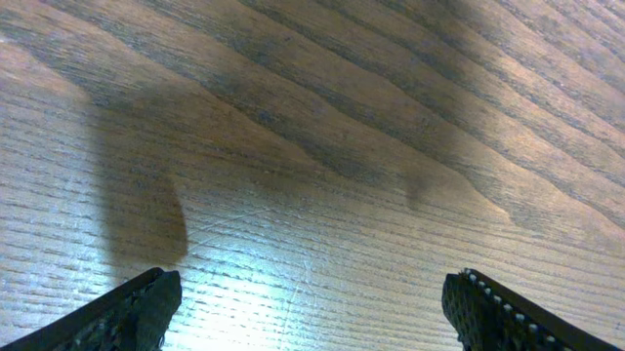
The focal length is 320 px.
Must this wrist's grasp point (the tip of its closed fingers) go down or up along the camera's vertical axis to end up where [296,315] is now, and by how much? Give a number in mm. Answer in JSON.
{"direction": "down", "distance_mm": 19}

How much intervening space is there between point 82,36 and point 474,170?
5.45 inches

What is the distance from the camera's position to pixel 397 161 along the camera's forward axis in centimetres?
11.7

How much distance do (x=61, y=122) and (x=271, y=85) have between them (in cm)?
6.2

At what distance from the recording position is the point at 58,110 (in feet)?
0.293

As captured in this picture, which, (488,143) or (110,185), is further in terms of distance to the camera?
(488,143)

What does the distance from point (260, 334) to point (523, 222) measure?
120 mm

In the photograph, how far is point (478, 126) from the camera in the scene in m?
0.122

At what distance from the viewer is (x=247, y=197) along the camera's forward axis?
0.107 meters

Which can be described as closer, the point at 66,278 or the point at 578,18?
the point at 66,278

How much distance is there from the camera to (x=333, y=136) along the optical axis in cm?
11.0

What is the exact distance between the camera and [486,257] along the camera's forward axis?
136 mm

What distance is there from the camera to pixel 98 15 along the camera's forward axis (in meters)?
0.087

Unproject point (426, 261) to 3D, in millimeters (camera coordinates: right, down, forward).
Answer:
(45, 35, 129)

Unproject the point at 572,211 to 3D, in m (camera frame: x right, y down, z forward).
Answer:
(0.117, 0.016, 0.142)

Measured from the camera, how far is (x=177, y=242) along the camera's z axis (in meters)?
0.104

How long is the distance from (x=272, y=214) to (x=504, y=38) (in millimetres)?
107

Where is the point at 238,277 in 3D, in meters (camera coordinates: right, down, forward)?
(-0.027, 0.036, 0.112)

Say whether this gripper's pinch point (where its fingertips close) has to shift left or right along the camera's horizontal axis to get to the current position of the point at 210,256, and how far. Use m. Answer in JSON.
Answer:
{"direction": "left", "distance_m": 0.035}

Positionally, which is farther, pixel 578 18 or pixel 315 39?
pixel 578 18

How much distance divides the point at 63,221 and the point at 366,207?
98 millimetres

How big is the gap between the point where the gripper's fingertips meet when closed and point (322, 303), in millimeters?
31

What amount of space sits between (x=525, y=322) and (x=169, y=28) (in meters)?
0.117

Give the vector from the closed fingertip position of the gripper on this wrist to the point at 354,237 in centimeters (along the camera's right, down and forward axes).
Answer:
(1.6, -1.1, 2.4)

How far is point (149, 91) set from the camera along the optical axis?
94 millimetres
